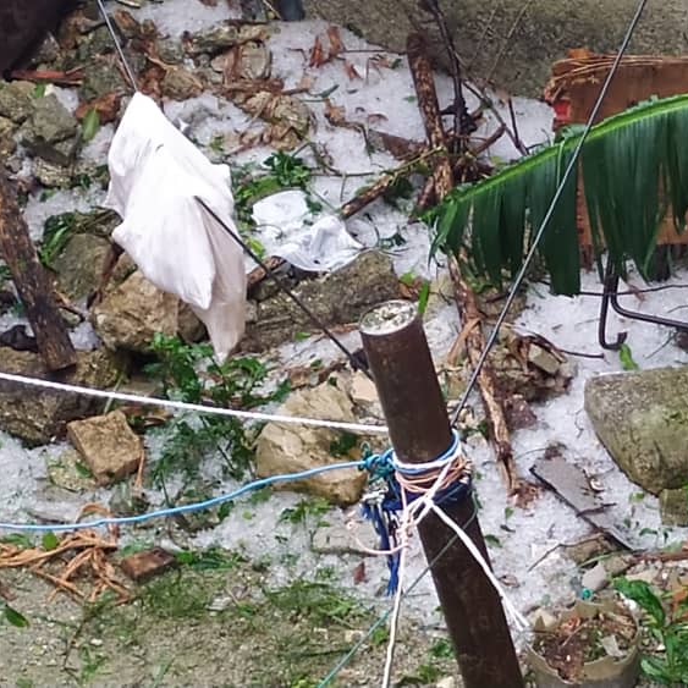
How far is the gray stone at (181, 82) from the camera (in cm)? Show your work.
Edge pixels: (162, 85), (204, 85)
Real span ≈ 19.8 cm
Span in the image = 204 - 162 = 42 px
Focal length ≈ 1240 px
Distance = focal length · real span / span in the image = 1240 · 19.8 / 42 = 584.6 cm
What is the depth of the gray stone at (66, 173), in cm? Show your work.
Edge pixels: (31, 172), (93, 180)
Real span ≈ 28.0 cm
Span in the image = √((93 - 31)² + (180 - 172)²) = 63 px
Distance = focal length · real span / span in the image = 1240 · 28.0 / 63 = 551.1 cm
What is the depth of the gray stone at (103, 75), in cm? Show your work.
Edge pixels: (81, 84), (127, 84)
Real span ≈ 21.6 cm
Span in the image = 127 - 81 = 46 px
Distance = focal length · real span / span in the image = 1240 · 21.6 / 46 = 582.3 cm
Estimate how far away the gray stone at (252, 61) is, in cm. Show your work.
Edge pixels: (253, 43), (253, 79)
Real span ≈ 17.3 cm
Span in the image = 79 - 43 = 36 px
Distance = focal length · real span / span in the image = 1240 · 17.3 / 36 = 595.9 cm
